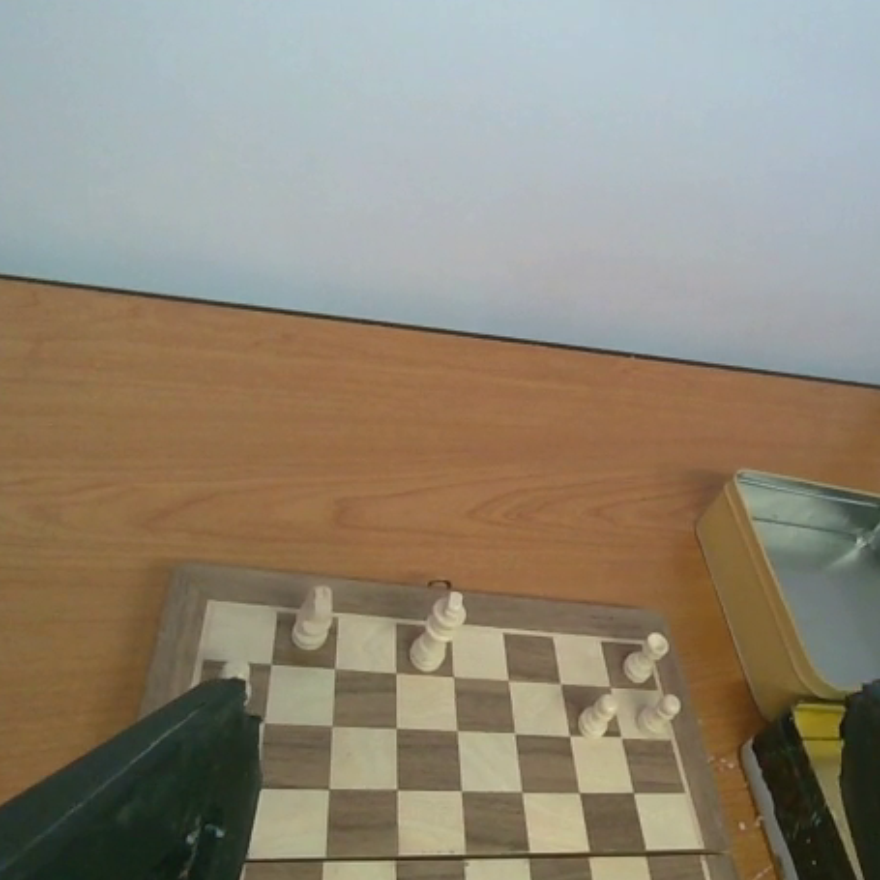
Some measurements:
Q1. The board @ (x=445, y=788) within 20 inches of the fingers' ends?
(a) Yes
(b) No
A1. a

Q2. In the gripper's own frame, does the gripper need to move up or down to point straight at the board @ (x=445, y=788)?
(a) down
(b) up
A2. a

